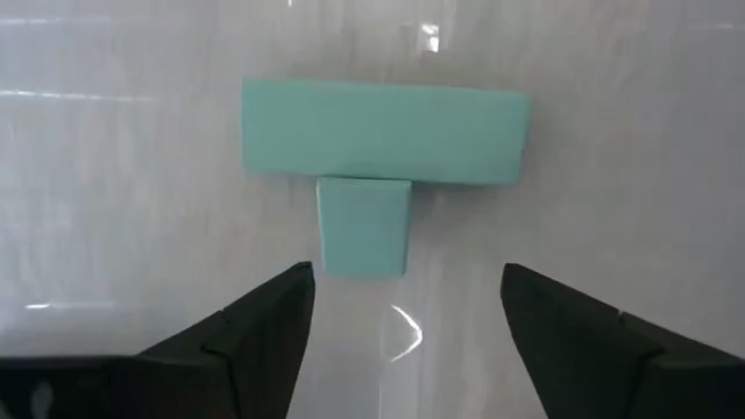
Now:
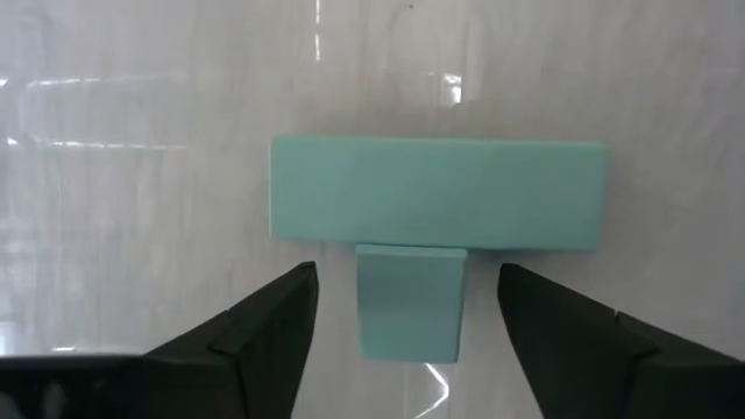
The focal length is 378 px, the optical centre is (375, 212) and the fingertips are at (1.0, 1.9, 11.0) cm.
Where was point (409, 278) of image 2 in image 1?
[363, 205]
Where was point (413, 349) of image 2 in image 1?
[369, 264]
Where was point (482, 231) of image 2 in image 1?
[425, 166]
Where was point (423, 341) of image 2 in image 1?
[376, 257]
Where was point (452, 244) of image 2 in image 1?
[400, 177]
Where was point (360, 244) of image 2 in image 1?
[322, 178]
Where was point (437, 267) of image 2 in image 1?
[387, 196]
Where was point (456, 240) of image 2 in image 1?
[404, 174]
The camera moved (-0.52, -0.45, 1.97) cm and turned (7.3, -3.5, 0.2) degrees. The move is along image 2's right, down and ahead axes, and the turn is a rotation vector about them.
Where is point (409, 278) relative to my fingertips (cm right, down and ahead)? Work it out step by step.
Same point in image 1: (363, 205)
Lens distortion: small
Corrected for the turn = (363, 205) rotated by (-7.3, 3.5, -0.2) degrees = (386, 253)
Shift in y = 253 - 278 = -25 px
Pixels from centre = 253 - 212 = 41 px
Depth = (focal length * move down - pixels from centre * move ahead) / shift = (378 * (-0.45) - 41 * 1.97) / (-25) = (-170.1 - 80.77) / (-25) = -250.87 / (-25) = 10.0 cm
Right of the camera = (x - centre x) * depth / focal length = (409 - 375) * 10.0 / 378 = 0.9 cm
Down from the camera = (y - centre y) * depth / focal length = (278 - 212) * 10.0 / 378 = 1.7 cm
Offset = (right, down, depth) - fingertips = (0.9, 1.7, 10.0) - (1.0, 1.9, 11.0) = (-0.1, -0.2, -1.0) cm
Is that point where the fingertips would close? yes
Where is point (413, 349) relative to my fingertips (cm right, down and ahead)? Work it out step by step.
Same point in image 1: (369, 264)
Lens distortion: small
Corrected for the turn = (369, 264) rotated by (-7.3, 3.5, -0.2) degrees = (393, 314)
Shift in y = 314 - 349 = -35 px
Pixels from centre = 314 - 212 = 102 px
Depth = (focal length * move down - pixels from centre * move ahead) / shift = (378 * (-0.45) - 102 * 1.97) / (-35) = (-170.1 - 200.94) / (-35) = -371.04 / (-35) = 10.6 cm
Right of the camera = (x - centre x) * depth / focal length = (413 - 375) * 10.6 / 378 = 1.1 cm
Down from the camera = (y - centre y) * depth / focal length = (349 - 212) * 10.6 / 378 = 3.8 cm
Offset = (right, down, depth) - fingertips = (1.1, 3.8, 10.6) - (1.0, 1.9, 11.0) = (0.1, 1.9, -0.4) cm
Is that point where the fingertips would close? maybe
